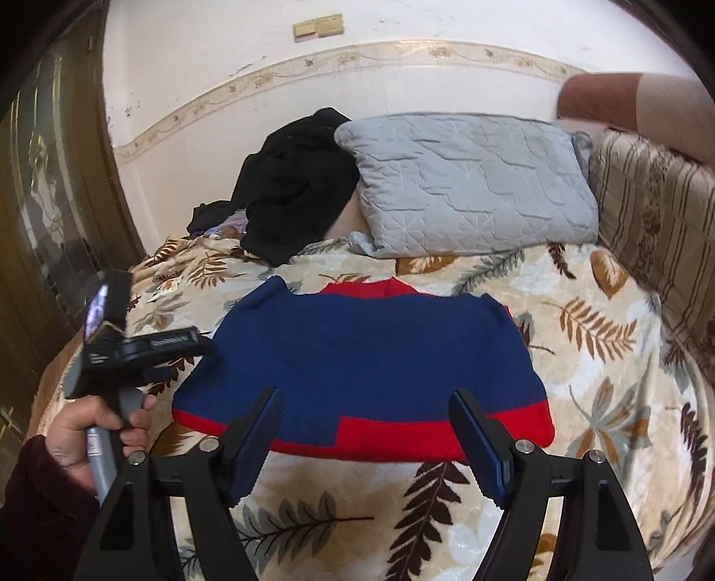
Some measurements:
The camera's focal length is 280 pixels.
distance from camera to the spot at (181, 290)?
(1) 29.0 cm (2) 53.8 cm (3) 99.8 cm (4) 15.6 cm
(2) 53.8 cm
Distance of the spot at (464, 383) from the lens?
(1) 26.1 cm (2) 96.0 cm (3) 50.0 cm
(1) 26.1 cm
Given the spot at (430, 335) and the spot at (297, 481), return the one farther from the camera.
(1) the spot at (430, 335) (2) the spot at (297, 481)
(1) the spot at (430, 335)
